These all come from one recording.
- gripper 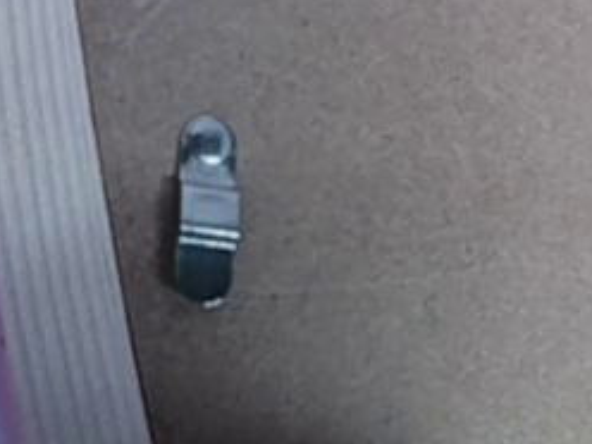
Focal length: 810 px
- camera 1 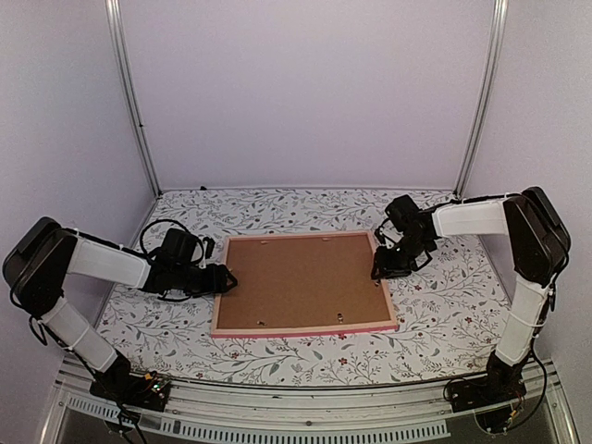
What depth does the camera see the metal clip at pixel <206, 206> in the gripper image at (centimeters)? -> 10.7
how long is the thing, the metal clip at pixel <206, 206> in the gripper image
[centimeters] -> 2.6
